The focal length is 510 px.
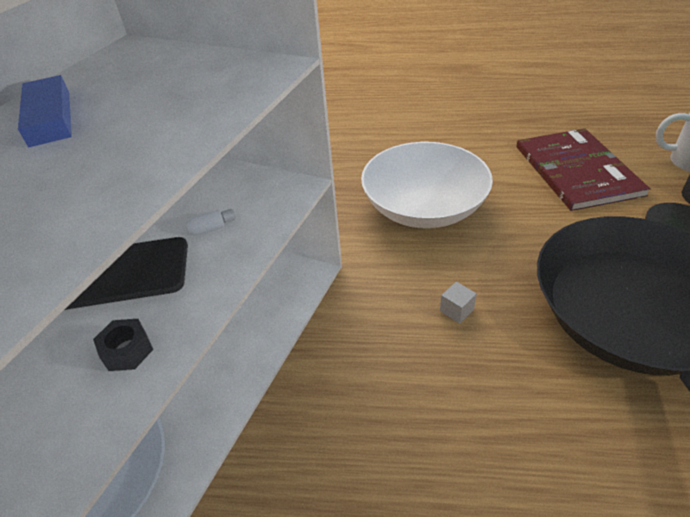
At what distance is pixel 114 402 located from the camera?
1.331 ft

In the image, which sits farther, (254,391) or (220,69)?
(254,391)

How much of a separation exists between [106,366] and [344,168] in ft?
1.81

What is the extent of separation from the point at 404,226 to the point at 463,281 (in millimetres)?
134

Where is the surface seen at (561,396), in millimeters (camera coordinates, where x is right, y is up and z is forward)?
(231, -147, 548)

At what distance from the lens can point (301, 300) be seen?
66.2 cm

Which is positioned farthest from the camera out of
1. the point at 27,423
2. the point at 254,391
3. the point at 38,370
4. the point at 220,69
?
the point at 254,391

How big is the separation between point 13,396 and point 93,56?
0.35 metres

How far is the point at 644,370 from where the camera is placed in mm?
545

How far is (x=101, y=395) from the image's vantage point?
411mm

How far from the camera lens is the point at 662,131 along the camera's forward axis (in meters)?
0.80

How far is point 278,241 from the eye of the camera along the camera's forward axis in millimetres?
530

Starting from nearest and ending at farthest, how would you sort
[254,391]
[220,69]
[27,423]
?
[27,423], [220,69], [254,391]

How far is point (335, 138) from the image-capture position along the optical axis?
94.8cm

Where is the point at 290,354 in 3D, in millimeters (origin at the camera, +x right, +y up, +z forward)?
(-65, -114, 609)

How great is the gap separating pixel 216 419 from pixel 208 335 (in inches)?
5.78

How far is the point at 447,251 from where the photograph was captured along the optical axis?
2.353 ft

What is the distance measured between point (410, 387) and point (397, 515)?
0.14 metres

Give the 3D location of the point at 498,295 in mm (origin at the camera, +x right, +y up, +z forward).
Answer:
(195, -47, 654)

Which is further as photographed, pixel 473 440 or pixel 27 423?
pixel 473 440

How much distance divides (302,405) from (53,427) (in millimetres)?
245

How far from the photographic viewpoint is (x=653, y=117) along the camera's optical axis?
0.93 m

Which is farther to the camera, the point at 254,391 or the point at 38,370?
the point at 254,391
